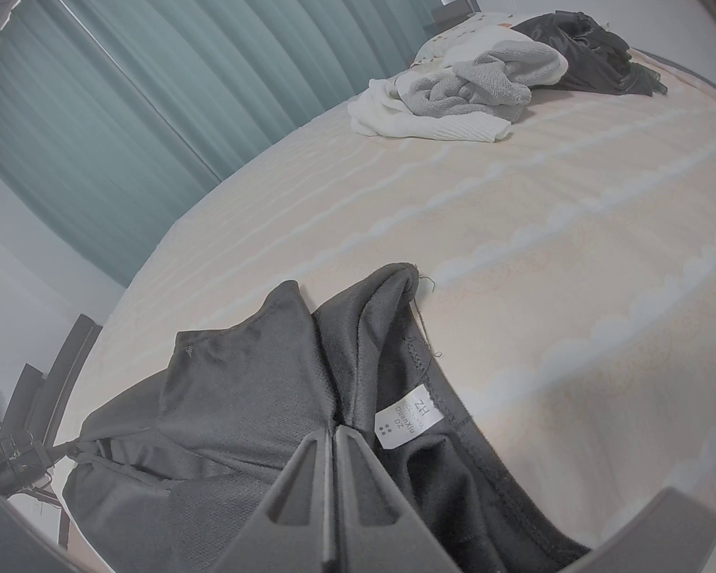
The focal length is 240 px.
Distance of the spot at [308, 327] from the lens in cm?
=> The depth is 14.4cm.
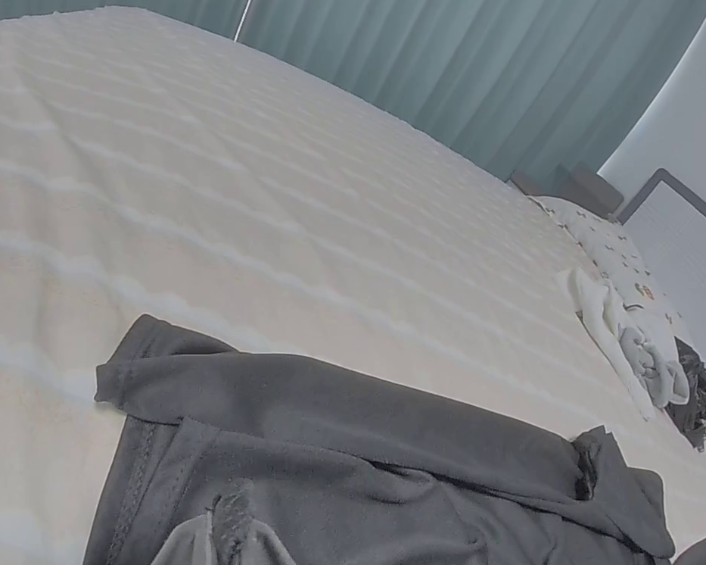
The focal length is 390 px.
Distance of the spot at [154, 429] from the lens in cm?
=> The depth is 15.9cm.
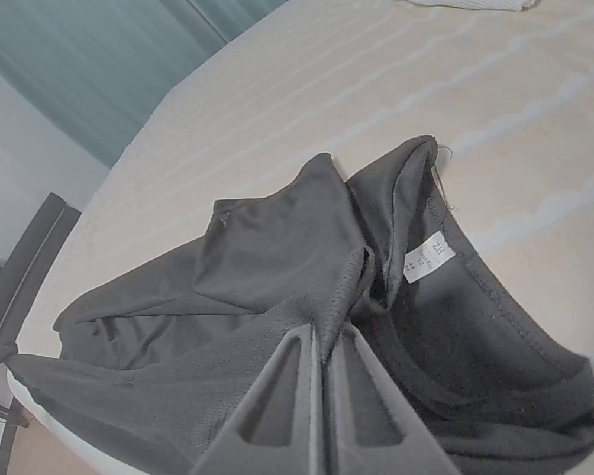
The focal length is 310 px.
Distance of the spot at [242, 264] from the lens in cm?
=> The depth is 25.4cm.
